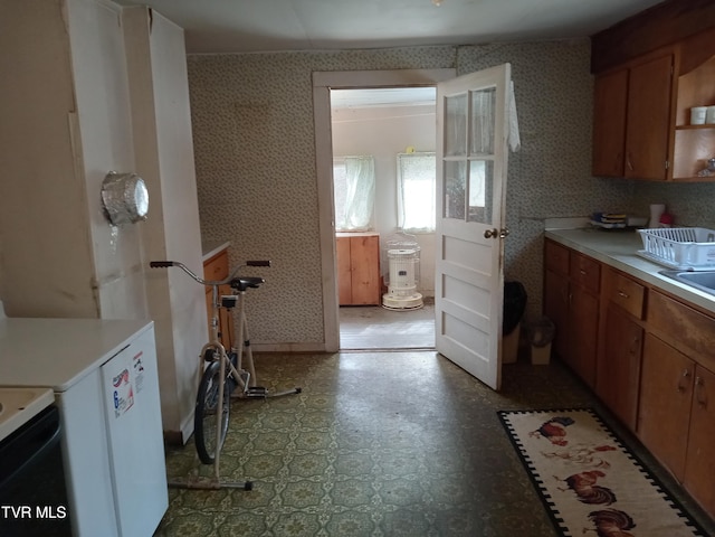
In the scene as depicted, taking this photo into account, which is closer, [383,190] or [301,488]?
[301,488]

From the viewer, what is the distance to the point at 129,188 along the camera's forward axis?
2.23 meters

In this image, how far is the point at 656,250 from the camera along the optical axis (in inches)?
105

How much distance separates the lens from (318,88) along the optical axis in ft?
12.4

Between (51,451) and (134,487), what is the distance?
54 cm

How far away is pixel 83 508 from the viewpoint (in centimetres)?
154

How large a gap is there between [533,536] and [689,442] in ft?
2.38

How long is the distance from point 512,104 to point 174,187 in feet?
6.36

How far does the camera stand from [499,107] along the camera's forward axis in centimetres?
302

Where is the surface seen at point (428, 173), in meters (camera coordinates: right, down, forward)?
(0.81, -1.08, 6.12)

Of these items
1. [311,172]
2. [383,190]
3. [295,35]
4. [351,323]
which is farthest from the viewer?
[383,190]

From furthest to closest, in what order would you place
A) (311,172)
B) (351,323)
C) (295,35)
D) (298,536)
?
(351,323) > (311,172) > (295,35) > (298,536)

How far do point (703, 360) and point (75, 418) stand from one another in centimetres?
216

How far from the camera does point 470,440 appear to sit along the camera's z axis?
108 inches

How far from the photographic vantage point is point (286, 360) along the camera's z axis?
13.0ft

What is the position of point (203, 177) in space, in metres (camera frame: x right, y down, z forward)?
(-1.12, -0.67, 3.93)

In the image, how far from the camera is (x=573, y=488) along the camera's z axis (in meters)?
2.31

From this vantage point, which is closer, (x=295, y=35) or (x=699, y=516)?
(x=699, y=516)

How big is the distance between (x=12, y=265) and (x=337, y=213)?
4.37 meters

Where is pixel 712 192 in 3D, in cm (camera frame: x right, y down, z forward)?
(193, -41, 292)

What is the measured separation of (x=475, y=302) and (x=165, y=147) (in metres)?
2.05

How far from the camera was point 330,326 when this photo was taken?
4.08 meters

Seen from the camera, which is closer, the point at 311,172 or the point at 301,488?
the point at 301,488
